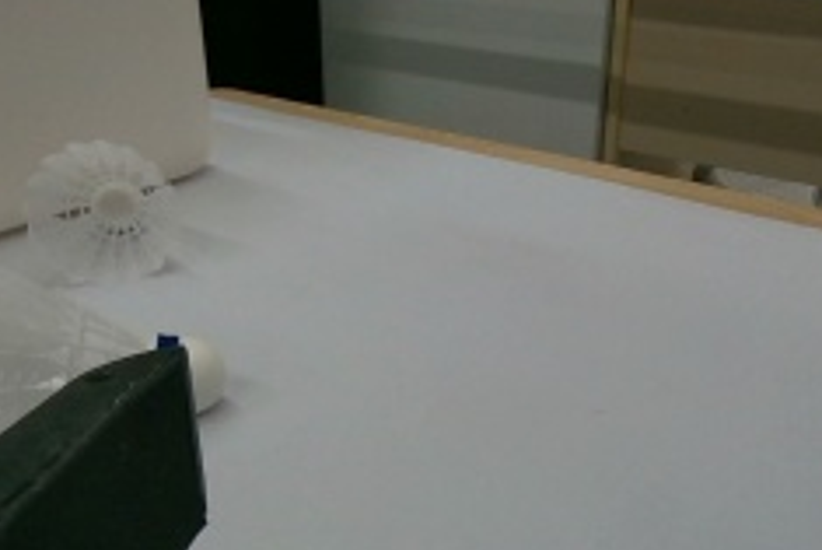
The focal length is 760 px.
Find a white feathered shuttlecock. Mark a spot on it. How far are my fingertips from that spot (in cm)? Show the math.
Where the fingertips would meet: at (548, 369), depth ~ 11.2 cm
White feathered shuttlecock: at (99, 194), depth ~ 33.3 cm
Forward = object depth - fingertip depth = 33.3 - 11.2 = 22.1 cm
Right of the fingertips ~ -17.9 cm
Down from the fingertips ~ -6.4 cm
Total distance = sqrt(forward**2 + right**2 + down**2) = sqrt(22.1**2 + (-17.9)**2 + (-6.4)**2) = 29.2 cm
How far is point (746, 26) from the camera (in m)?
1.339
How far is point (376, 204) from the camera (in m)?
0.429
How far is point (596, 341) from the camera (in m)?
0.300
